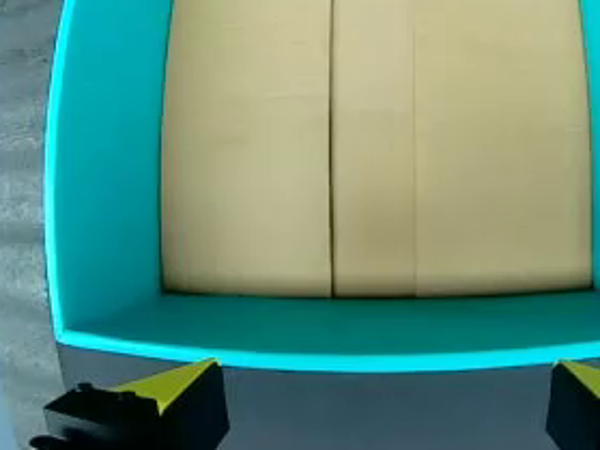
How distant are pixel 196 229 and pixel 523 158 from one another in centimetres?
26.3

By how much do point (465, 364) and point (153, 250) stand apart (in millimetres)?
257

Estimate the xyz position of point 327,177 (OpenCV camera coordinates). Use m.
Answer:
(0.021, -0.035, 0.340)

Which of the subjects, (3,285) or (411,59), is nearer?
(411,59)

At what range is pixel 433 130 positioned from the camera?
0.324 meters

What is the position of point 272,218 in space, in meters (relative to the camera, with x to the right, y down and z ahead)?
(-0.022, -0.005, 0.349)

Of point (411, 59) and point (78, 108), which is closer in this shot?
point (78, 108)

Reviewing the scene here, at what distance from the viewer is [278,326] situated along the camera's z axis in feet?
0.889

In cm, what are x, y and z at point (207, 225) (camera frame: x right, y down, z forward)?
(-7.5, 0.1, 36.0)

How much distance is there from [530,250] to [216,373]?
0.933ft

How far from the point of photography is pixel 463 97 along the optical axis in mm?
319

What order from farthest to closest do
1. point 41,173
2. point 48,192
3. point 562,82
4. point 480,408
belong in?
point 41,173 → point 480,408 → point 562,82 → point 48,192

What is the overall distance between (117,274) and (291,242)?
0.437 feet

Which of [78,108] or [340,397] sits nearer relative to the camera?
[78,108]

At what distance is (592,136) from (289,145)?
240 millimetres

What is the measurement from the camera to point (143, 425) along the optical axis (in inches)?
2.82

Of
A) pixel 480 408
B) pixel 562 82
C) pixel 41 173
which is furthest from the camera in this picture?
pixel 41 173

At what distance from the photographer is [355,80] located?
33.3 centimetres

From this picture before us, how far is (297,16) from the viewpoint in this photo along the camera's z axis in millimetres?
337

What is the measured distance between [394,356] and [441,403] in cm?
17.1

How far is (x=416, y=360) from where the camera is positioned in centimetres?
20.6

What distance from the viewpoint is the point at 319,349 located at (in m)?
0.223

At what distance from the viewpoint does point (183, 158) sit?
36.2 centimetres
